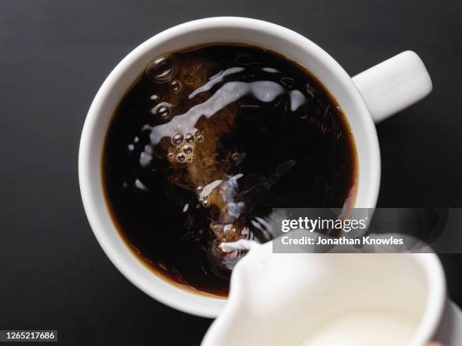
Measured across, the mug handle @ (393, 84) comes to 1.5 cm.
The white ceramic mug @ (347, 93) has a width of 8.5 cm.
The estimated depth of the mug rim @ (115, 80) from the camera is 25.9 cm.
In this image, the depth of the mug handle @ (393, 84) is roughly 25.9 cm.
